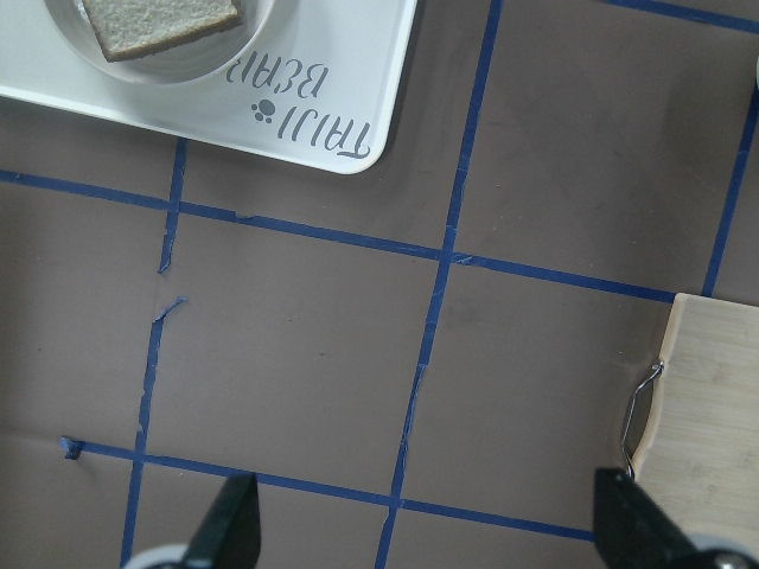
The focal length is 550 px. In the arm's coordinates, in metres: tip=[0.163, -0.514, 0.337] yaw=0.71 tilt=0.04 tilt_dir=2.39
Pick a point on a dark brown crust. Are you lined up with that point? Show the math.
Dark brown crust: at (133, 53)
Where the gripper would land: (398, 320)
Error right in the picture ≈ -0.207 m
Error up in the picture ≈ 0.224 m
Picture right, in the arm's axes = (cos(yaw), sin(yaw)) = (cos(0.71), sin(0.71)) = (0.758, 0.652)
Picture up, in the arm's axes = (-sin(yaw), cos(yaw)) = (-0.652, 0.758)
Move = error right × picture right + error up × picture up = -0.207 × (0.758, 0.652) + 0.224 × (-0.652, 0.758) = (-0.303, 0.035) m
Target = tip + move = (0.163, -0.514) + (-0.303, 0.035) = (-0.140, -0.479) m
Length of the move = √((-0.303)² + 0.035²) = 0.305 m
Lined up (within 0.02 m)? 0.305 ≥ 0.02, so no
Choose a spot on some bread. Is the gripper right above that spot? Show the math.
Bread: at (133, 29)
Where the gripper would land: (398, 320)
Error right in the picture ≈ -0.204 m
Error up in the picture ≈ 0.241 m
Picture right, in the arm's axes = (cos(yaw), sin(yaw)) = (cos(0.71), sin(0.71)) = (0.758, 0.652)
Picture up, in the arm's axes = (-sin(yaw), cos(yaw)) = (-0.652, 0.758)
Move = error right × picture right + error up × picture up = -0.204 × (0.758, 0.652) + 0.241 × (-0.652, 0.758) = (-0.312, 0.050) m
Target = tip + move = (0.163, -0.514) + (-0.312, 0.050) = (-0.149, -0.464) m
Length of the move = √((-0.312)² + 0.050²) = 0.316 m
Lined up (within 0.02 m)? 0.316 ≥ 0.02, so no
